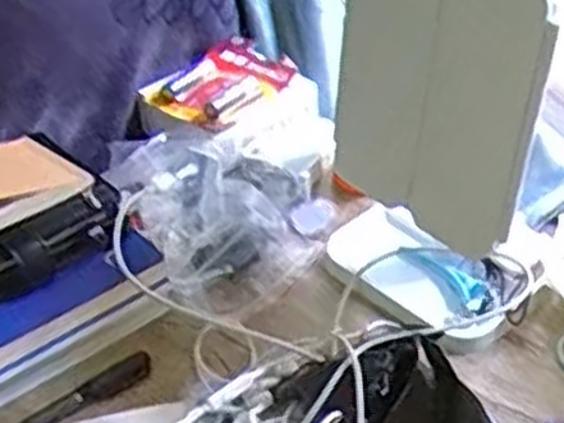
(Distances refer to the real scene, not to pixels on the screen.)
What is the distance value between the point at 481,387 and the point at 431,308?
7.6 cm

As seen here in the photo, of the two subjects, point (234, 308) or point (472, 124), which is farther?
point (234, 308)

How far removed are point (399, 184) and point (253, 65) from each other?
0.24 m

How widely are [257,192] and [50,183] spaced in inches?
5.49

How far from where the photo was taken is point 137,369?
23.50 inches

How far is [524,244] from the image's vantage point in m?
0.65

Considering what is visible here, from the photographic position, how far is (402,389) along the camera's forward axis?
49.1cm

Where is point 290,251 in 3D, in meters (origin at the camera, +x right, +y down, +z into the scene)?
(0.007, 0.028, 0.675)

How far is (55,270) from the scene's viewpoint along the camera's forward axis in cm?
62.5

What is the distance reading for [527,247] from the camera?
0.65 meters

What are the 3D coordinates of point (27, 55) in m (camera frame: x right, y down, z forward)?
(-0.177, -0.107, 0.723)

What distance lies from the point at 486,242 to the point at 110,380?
9.50 inches

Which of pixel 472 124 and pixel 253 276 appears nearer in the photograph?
pixel 472 124

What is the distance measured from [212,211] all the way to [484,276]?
186mm

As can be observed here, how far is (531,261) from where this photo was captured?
64.5 cm

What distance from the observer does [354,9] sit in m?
0.58

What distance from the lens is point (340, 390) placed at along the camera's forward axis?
496mm

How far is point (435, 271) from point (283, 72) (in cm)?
22.8

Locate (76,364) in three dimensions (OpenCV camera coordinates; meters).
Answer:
(-0.125, 0.095, 0.604)

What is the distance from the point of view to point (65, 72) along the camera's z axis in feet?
2.41
